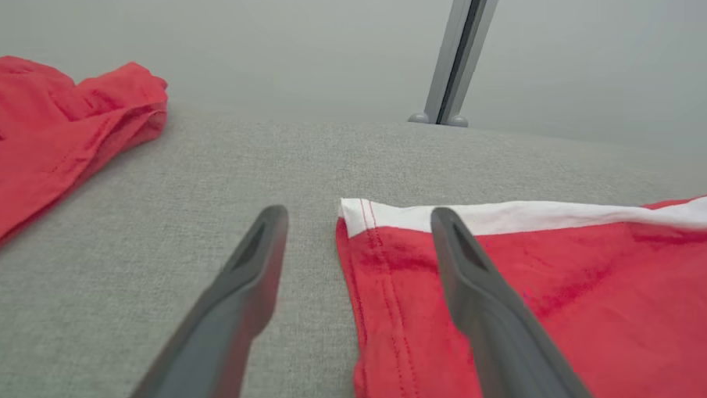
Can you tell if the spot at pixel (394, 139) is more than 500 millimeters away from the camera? No
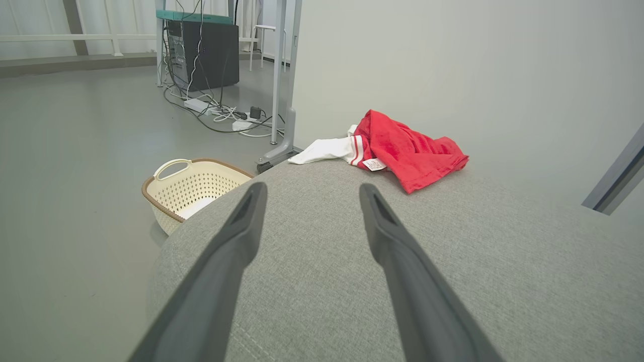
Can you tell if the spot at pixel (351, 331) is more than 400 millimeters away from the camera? No
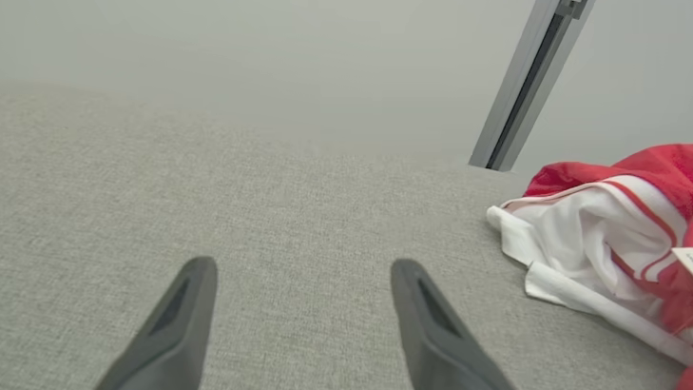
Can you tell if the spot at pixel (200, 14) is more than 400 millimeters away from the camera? Yes
